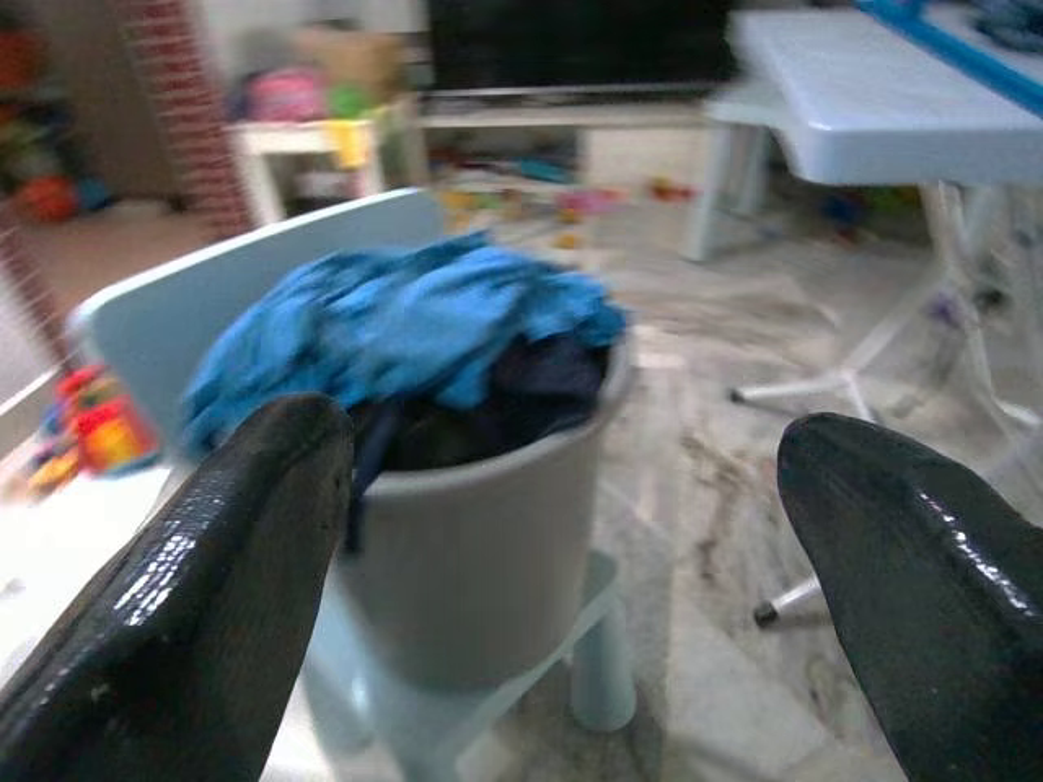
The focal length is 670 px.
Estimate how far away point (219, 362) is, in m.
0.465
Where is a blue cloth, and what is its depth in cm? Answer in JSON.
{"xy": [382, 325], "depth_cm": 44.0}
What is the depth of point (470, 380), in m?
0.434
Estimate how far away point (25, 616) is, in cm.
105.5
